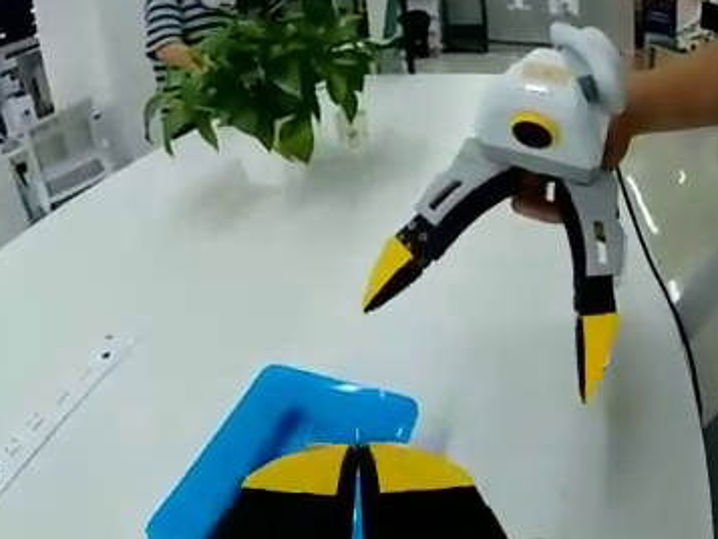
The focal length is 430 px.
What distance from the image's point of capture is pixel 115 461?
29.8 cm

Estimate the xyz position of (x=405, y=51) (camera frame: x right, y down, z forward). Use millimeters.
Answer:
(241, -1118, 1971)

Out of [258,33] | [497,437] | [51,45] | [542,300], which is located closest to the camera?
[497,437]

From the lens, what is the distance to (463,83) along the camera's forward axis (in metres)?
1.447

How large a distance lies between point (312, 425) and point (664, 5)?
22.681 ft

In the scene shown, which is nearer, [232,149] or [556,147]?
[556,147]

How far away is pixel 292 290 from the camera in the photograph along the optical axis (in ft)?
1.602

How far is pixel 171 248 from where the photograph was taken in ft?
1.977

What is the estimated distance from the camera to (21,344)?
1.413 ft

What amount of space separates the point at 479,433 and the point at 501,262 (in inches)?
9.49

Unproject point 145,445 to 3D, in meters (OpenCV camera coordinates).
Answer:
(-0.185, 0.155, 0.315)

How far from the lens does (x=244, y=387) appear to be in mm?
370

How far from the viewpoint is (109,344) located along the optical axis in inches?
16.86

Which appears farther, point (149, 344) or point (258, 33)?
point (258, 33)

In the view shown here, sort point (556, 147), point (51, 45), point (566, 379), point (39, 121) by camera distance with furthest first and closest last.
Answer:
1. point (51, 45)
2. point (39, 121)
3. point (566, 379)
4. point (556, 147)

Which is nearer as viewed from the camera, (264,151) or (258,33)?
(258,33)

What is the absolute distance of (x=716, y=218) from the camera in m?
2.049

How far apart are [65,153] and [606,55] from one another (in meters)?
2.787

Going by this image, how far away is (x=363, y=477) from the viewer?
0.103 meters

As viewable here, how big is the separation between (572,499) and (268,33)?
0.728m

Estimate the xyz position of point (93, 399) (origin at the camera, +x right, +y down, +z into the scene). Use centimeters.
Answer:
(-26.9, 13.5, 35.8)

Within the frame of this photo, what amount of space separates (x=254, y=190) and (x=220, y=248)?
203 millimetres

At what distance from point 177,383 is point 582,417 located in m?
0.365
